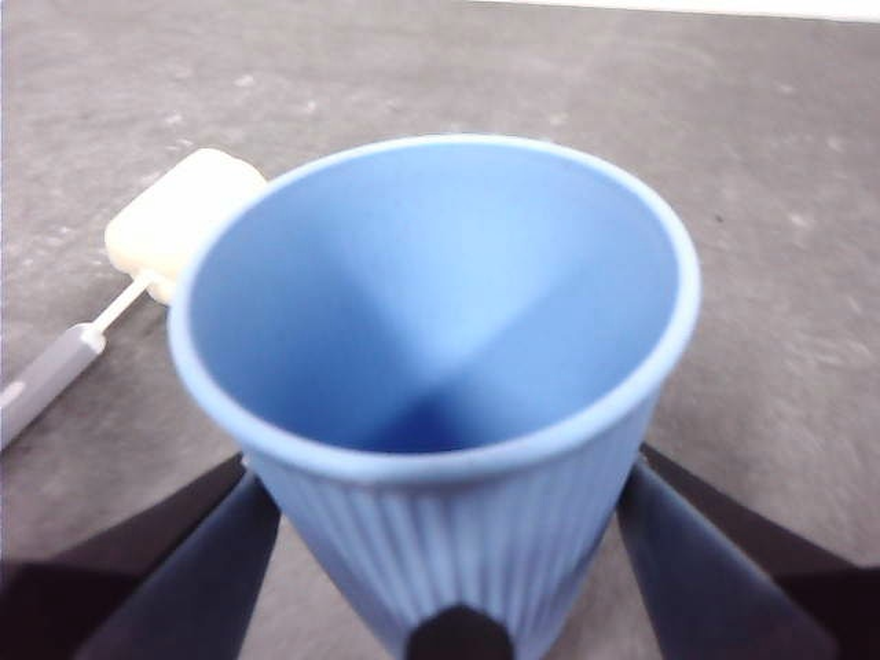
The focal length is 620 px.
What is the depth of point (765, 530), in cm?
9.2
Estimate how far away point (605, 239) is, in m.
0.103
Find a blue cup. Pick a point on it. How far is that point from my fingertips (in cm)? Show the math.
Where the fingertips would meet: pixel (450, 447), depth ≈ 13.4 cm
Blue cup: pixel (432, 336), depth ≈ 13.8 cm
Forward = object depth - fingertip depth = 13.8 - 13.4 = 0.4 cm
Right of the fingertips ≈ -0.4 cm
Down from the fingertips ≈ -2.4 cm
Distance = √(forward² + right² + down²) = √(0.4² + (-0.4)² + (-2.4)²) = 2.5 cm
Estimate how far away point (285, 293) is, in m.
0.110
